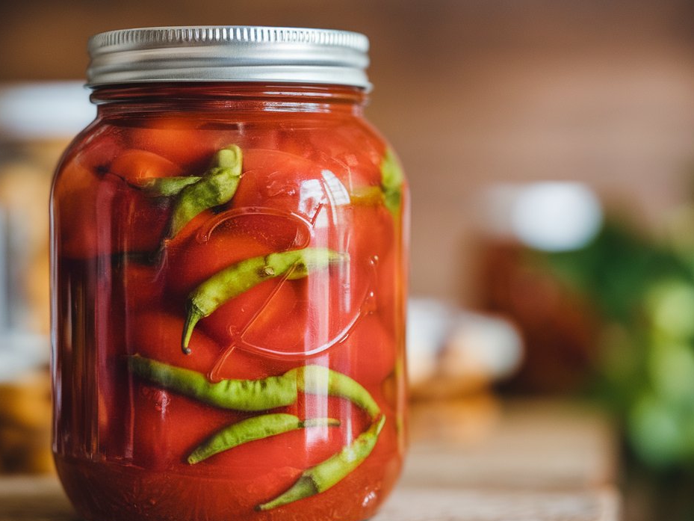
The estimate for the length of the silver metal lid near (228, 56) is 8.5 centimetres.
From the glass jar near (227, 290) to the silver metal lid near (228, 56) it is 7.2 centimetres.
